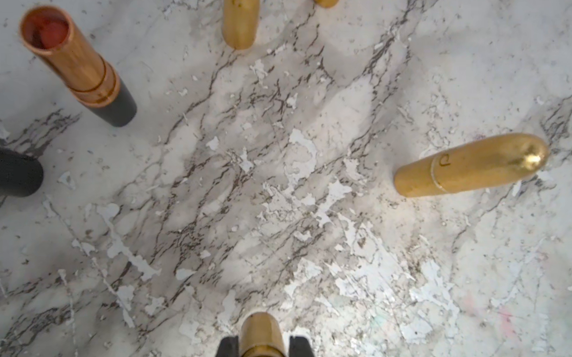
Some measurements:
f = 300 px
depth at the spot at pixel (214,93) = 6.3 in.
closer: the spot at pixel (187,109) or the spot at pixel (516,240) = The spot at pixel (187,109).
est. distance the spot at pixel (304,58) to the spot at pixel (119,67) = 4.0 in.
estimated depth of the spot at pixel (119,67) = 6.0 in.
far object the spot at pixel (512,215) vs the spot at pixel (220,258) = The spot at pixel (512,215).
dist the spot at pixel (214,93) to the spot at pixel (516,240) = 7.6 in.
the spot at pixel (304,58) distance from viewpoint = 6.9 in.
